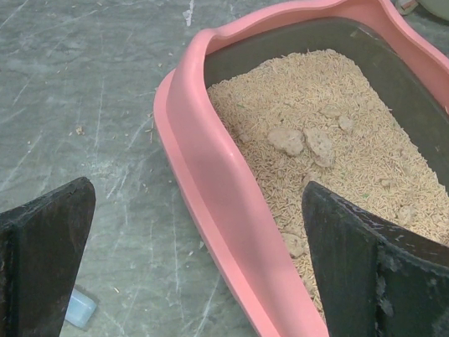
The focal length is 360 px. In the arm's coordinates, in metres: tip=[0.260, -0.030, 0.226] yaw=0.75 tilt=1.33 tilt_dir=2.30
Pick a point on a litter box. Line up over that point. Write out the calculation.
Litter box: at (349, 21)
Going straight down, the gripper lands at: (183, 258)
Error right in the picture ≈ 0.168 m
Error up in the picture ≈ 0.242 m
Picture right, in the arm's axes = (cos(yaw), sin(yaw)) = (cos(0.75), sin(0.75)) = (0.732, 0.682)
Picture up, in the arm's axes = (-sin(yaw), cos(yaw)) = (-0.682, 0.732)
Move = error right * picture right + error up * picture up = 0.168 * (0.732, 0.682) + 0.242 * (-0.682, 0.732) = (-0.042, 0.292) m
Goal = tip + move = (0.260, -0.030) + (-0.042, 0.292) = (0.218, 0.262) m
Length of the move = sqrt((-0.042)^2 + 0.292^2) = 0.295 m
Already lined up (within 0.02 m)? 0.295 >= 0.02, so no
